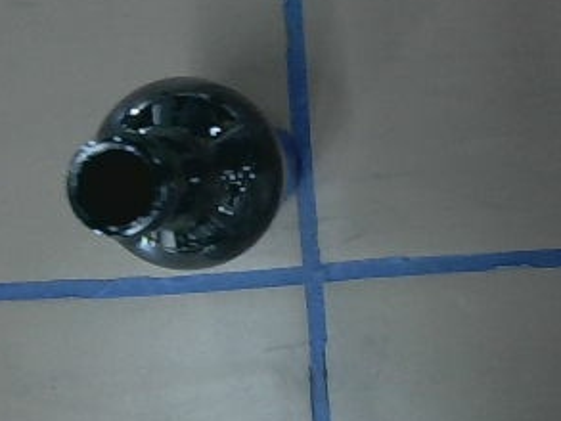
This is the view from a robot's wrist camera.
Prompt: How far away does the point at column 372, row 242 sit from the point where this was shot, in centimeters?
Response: 47.6 centimeters.

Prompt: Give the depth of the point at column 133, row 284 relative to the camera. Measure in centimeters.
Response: 48.9 centimeters.

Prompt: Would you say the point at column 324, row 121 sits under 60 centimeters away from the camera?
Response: Yep.

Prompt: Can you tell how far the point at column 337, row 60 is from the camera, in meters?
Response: 0.471 meters.

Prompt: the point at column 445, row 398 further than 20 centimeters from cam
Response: Yep.

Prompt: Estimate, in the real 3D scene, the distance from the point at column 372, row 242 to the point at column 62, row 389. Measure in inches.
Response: 7.5 inches.

